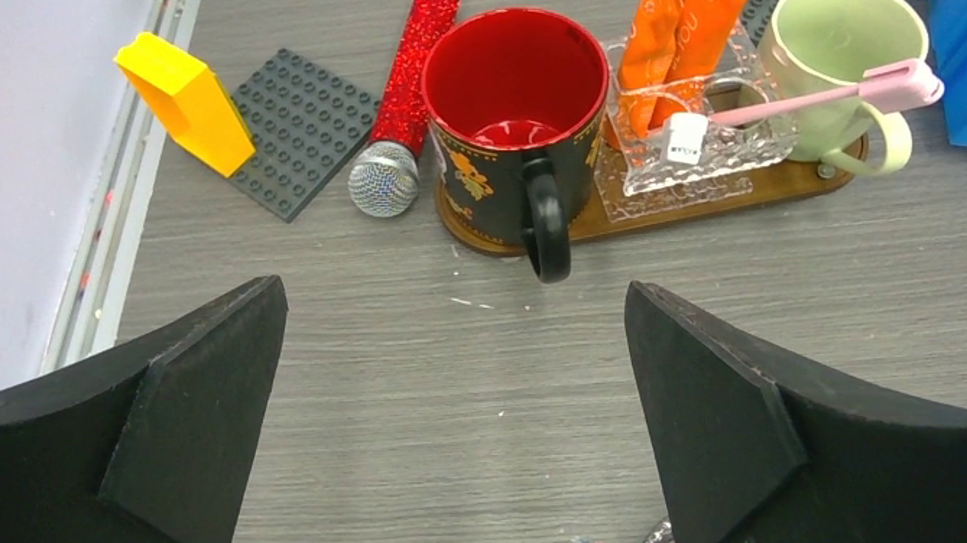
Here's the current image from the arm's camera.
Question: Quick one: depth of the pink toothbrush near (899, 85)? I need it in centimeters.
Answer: 28.0 centimeters.

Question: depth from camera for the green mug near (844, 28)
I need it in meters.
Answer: 0.407 meters.

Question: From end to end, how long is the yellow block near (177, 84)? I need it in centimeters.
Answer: 11.4 centimeters.

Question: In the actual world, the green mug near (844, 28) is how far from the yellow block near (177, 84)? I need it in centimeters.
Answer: 44.1 centimeters.

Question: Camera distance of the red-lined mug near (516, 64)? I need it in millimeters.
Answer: 401 millimeters.

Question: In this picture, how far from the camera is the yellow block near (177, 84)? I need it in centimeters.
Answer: 41.1 centimeters.

